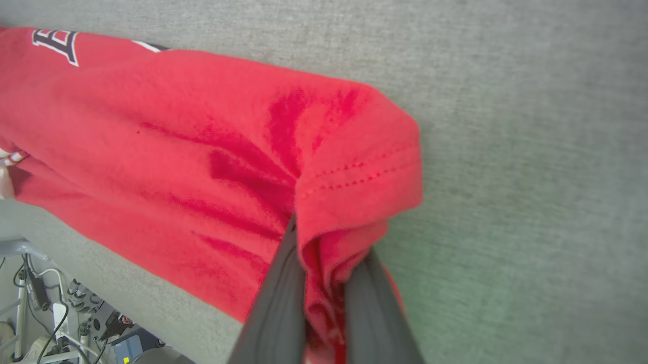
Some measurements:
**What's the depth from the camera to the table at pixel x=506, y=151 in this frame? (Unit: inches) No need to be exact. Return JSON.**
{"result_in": 4}

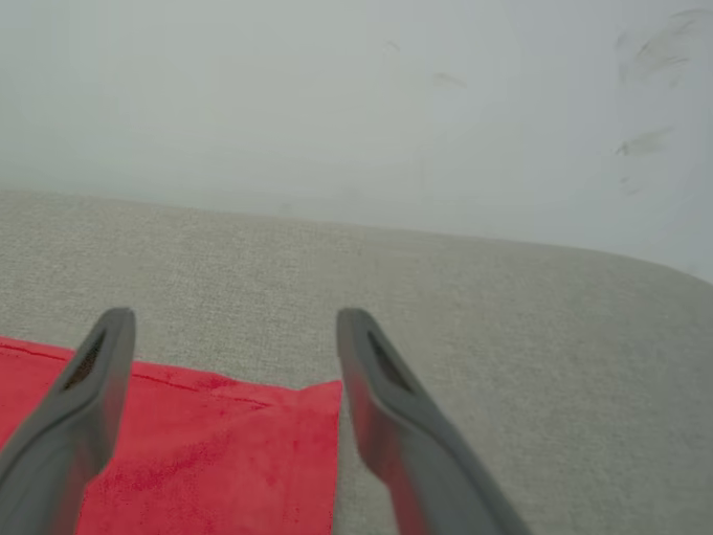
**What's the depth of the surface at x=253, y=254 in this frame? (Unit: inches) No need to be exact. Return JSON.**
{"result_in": 14}

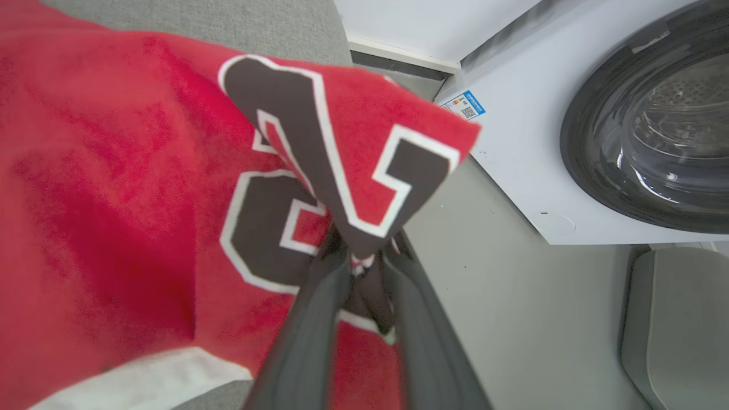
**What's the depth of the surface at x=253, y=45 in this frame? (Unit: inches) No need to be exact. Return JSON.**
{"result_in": 7}

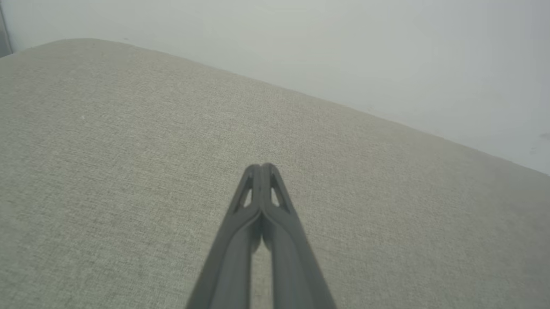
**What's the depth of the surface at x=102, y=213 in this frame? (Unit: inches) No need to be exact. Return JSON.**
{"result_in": 8}

